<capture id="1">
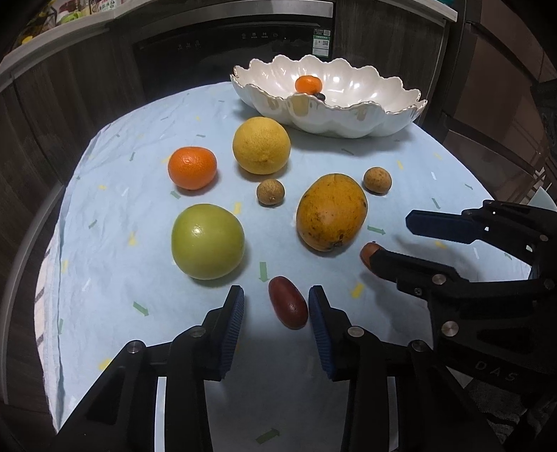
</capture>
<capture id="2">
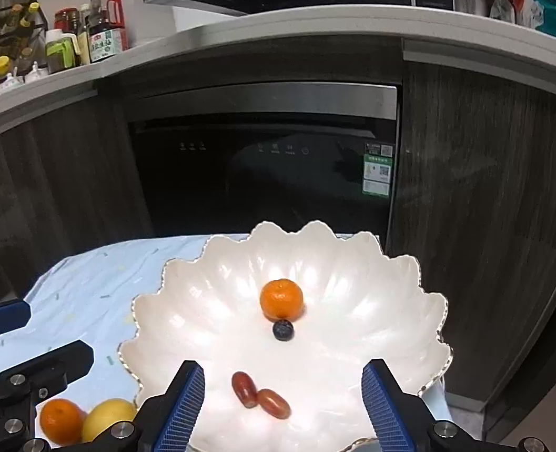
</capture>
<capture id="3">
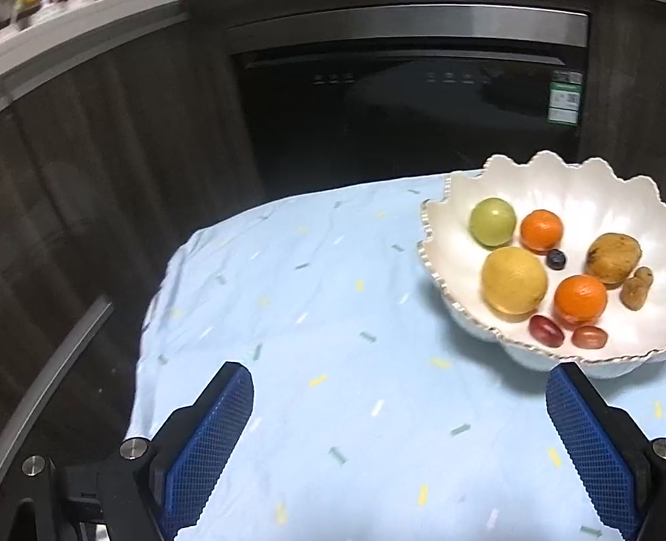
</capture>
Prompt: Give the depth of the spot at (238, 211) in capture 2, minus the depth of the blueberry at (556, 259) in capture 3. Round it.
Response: 32cm

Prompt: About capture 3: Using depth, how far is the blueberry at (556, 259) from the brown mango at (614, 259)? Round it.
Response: Around 6cm

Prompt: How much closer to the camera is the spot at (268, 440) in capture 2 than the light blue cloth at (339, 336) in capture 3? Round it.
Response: 14cm

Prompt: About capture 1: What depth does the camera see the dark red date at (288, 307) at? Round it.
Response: Around 12cm

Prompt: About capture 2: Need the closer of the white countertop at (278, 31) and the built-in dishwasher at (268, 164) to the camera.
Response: The white countertop

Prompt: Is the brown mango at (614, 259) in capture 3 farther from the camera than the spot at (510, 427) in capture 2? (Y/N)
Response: N

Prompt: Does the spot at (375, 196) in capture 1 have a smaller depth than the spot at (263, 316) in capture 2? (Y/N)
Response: Y

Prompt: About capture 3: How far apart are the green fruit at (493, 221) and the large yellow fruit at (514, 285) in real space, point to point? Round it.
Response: Around 9cm

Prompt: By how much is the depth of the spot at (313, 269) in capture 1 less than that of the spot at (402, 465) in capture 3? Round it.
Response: 11cm

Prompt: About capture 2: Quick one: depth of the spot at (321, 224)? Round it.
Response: Around 38cm

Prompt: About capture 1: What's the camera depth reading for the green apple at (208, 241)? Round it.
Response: Around 11cm

